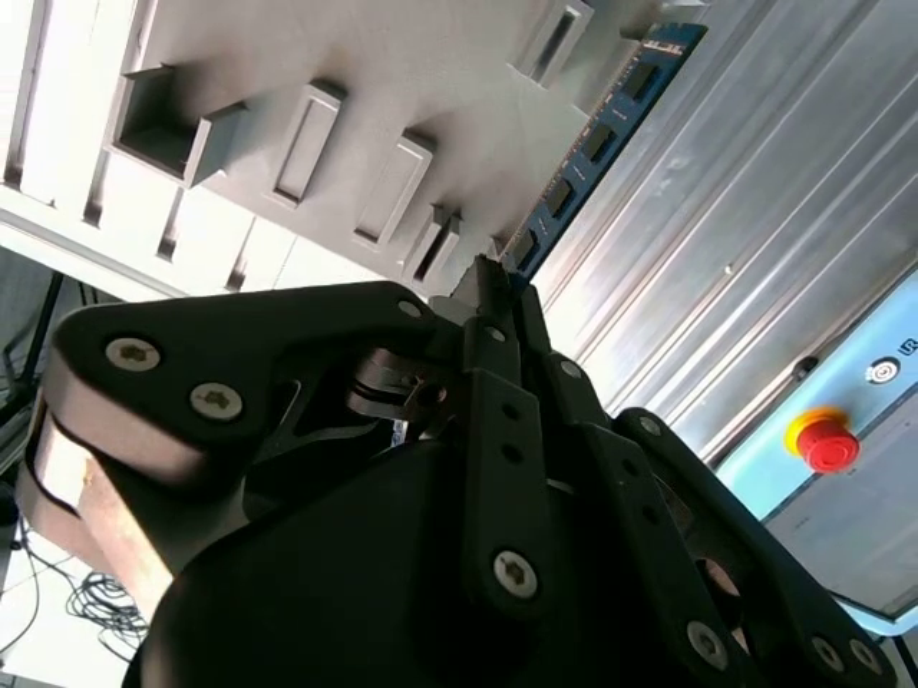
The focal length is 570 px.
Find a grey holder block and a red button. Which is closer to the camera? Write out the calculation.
Grey holder block: at (151, 135), depth ≈ 25.7 cm
Red button: at (826, 445), depth ≈ 31.3 cm
Depths: 25.7 < 31.3
Closer to the camera: grey holder block
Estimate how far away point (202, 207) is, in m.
0.30
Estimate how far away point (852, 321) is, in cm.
32.2
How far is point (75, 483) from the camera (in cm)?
7.7
